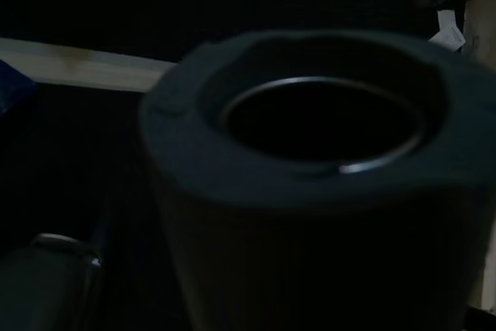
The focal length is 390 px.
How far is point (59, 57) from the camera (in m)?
0.481
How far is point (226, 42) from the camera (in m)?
0.090
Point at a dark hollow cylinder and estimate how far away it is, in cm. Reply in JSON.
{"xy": [329, 185], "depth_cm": 5.6}
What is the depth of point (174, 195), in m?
0.061
